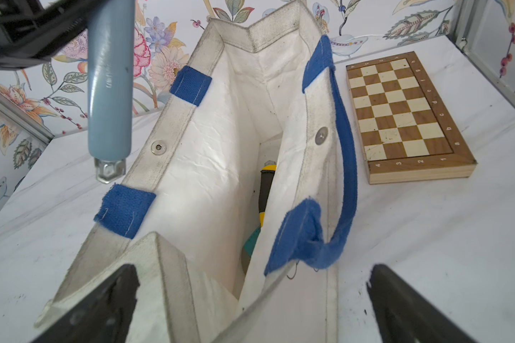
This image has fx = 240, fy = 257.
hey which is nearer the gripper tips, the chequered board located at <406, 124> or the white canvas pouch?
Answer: The white canvas pouch.
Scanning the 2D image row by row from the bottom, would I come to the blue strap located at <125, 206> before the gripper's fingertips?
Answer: No.
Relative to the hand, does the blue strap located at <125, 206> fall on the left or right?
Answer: Left.
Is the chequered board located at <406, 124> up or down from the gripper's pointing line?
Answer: Down.
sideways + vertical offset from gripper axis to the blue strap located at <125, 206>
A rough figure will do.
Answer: 11 cm to the left, then 5 cm down.
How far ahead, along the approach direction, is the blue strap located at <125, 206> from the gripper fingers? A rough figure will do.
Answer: Around 9 cm.
